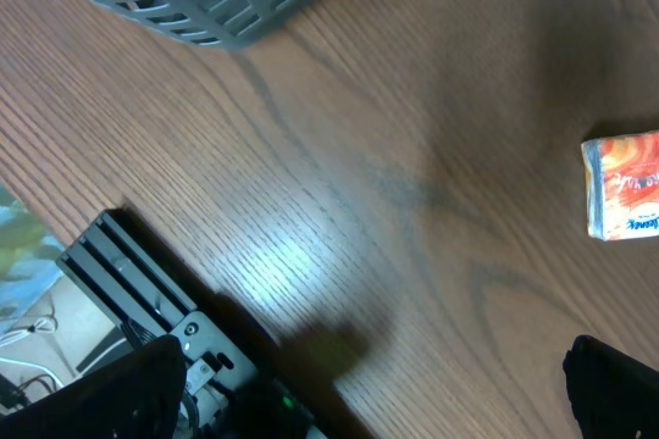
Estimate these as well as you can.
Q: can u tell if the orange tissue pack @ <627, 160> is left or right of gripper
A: The answer is right.
